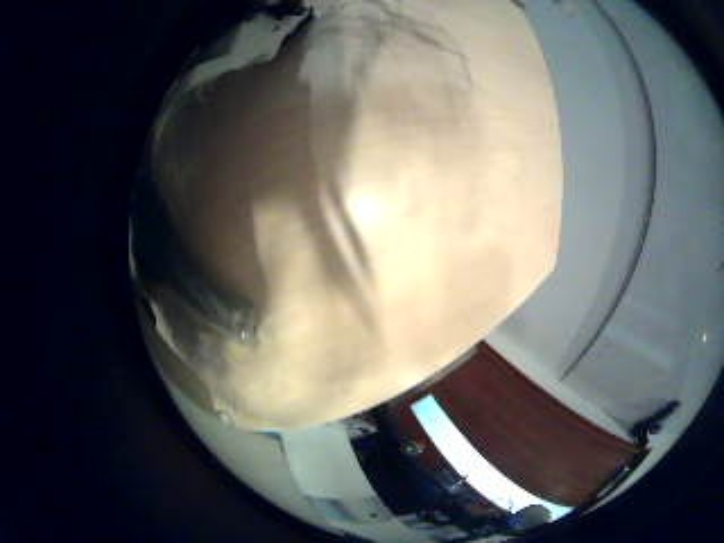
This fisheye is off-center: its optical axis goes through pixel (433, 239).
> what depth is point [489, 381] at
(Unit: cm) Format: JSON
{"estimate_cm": 98.9}
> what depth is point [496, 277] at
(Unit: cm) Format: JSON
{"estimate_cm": 11.8}
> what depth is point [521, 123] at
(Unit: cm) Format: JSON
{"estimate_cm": 9.0}
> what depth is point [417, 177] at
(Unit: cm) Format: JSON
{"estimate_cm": 6.7}
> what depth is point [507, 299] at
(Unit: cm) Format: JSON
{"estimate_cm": 13.9}
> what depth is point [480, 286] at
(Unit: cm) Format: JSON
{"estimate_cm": 11.0}
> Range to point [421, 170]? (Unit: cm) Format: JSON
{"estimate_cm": 6.7}
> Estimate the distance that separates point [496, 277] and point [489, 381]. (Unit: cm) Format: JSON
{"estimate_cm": 139.5}
